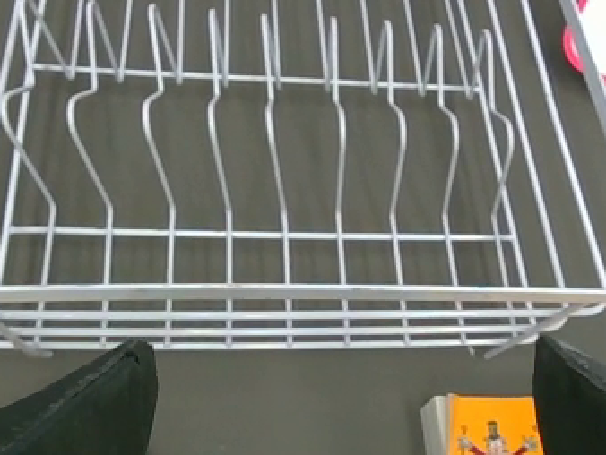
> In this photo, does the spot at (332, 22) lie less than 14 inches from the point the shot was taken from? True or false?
false
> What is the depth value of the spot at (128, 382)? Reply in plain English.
Close to 5.2 inches.
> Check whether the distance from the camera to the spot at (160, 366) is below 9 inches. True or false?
false
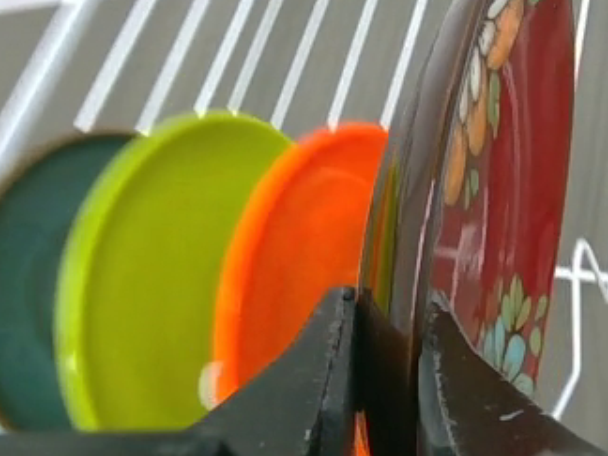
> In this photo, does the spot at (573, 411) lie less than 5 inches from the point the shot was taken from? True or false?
false
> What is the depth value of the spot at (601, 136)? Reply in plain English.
Close to 14.0 inches.
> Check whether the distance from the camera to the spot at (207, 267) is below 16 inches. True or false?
true
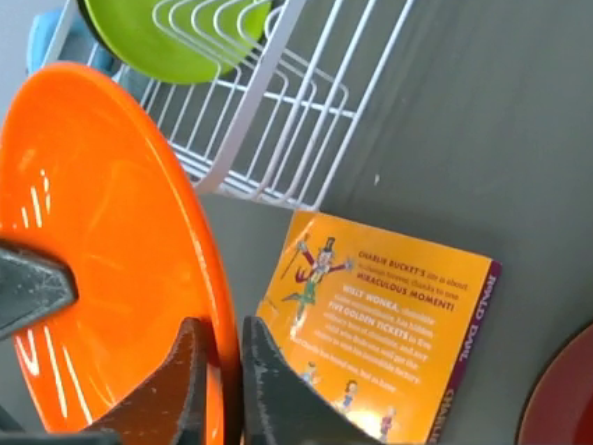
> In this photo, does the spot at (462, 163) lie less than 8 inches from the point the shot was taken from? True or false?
false
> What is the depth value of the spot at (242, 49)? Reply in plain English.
Close to 17.8 inches.
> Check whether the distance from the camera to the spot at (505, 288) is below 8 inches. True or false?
false
